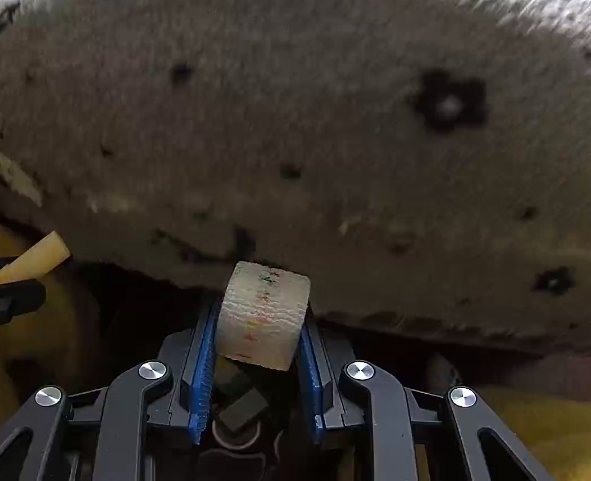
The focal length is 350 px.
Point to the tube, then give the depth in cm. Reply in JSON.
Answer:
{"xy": [34, 258], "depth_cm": 13.6}

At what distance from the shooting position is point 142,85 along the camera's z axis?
124 millimetres

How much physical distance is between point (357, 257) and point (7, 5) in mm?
268

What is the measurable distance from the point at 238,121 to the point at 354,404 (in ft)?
0.347

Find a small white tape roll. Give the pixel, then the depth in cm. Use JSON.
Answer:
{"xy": [263, 323], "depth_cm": 10.2}

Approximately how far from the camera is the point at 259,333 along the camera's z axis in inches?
4.01

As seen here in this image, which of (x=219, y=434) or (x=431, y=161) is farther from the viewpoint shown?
(x=219, y=434)

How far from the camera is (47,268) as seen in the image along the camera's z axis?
5.58 inches

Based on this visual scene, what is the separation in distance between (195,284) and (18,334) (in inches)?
8.13

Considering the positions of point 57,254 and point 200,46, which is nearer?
point 200,46

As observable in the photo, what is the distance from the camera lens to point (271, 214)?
163mm

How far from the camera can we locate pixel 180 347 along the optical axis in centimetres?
8.9

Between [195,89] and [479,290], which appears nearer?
[195,89]

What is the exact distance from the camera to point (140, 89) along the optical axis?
0.409 ft

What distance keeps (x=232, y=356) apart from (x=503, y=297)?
15.4 cm

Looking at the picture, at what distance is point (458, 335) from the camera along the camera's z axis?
0.754 feet

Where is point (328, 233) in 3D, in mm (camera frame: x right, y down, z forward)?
(16, -3, 164)

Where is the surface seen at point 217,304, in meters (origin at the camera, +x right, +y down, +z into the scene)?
(-0.027, 0.022, 0.115)

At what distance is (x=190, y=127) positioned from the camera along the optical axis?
0.436 ft
